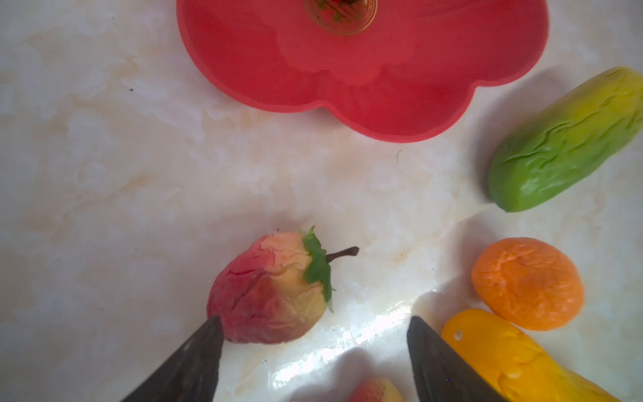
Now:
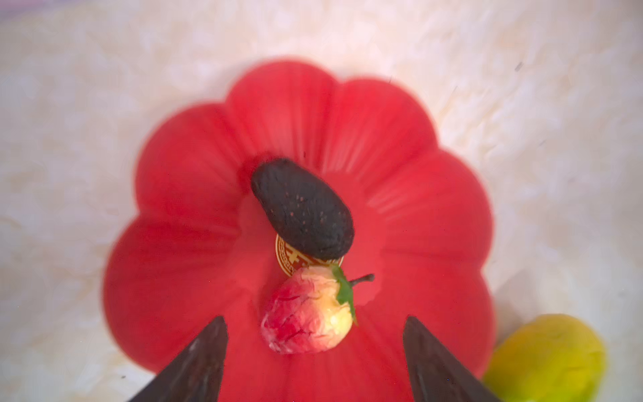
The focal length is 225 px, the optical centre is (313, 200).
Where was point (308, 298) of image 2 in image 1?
moved
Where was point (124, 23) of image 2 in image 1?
out of view
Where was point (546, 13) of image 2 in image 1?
out of view
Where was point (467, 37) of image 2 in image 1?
out of view
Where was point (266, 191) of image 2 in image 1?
out of view
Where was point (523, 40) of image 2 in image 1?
out of view
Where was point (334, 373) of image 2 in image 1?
[363, 101]
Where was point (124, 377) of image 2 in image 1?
[130, 90]
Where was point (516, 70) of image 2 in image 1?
out of view
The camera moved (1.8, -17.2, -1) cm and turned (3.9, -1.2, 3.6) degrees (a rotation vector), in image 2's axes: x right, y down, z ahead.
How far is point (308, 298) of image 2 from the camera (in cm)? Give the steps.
In image 1: it moved, so can't triangulate
Depth ≈ 14.2 cm
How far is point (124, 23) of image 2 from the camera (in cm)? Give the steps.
In image 1: out of view, so can't triangulate
Depth ≈ 21.6 cm
